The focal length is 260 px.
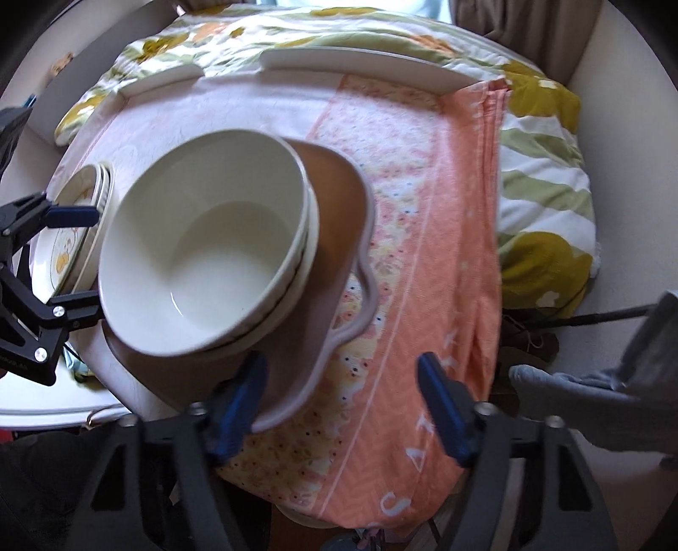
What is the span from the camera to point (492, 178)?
6.14 inches

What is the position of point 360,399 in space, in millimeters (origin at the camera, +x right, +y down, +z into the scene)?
(13, 73, 162)

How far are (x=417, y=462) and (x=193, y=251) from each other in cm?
20.2

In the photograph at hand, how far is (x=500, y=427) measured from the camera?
0.203 ft

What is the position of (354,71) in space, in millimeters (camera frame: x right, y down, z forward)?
(18, -284, 254)

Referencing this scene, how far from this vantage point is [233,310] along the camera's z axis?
13.4cm

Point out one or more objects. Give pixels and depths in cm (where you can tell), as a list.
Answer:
- bed (542, 127)
- orange patterned cloth (423, 211): 19.8 cm
- grey sleeve (593, 390)

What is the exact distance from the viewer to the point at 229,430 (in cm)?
6.8

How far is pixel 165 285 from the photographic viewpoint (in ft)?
0.448

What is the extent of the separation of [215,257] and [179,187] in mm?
50

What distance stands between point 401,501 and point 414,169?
269mm

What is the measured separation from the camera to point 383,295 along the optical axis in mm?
182

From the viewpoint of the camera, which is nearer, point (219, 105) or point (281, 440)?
point (281, 440)

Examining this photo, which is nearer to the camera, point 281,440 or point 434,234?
point 281,440

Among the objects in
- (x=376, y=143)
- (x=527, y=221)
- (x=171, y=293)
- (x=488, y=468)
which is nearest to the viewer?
(x=488, y=468)

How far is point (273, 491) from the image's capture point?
0.145 m

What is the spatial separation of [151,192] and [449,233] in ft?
0.686

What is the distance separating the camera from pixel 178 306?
0.136 metres
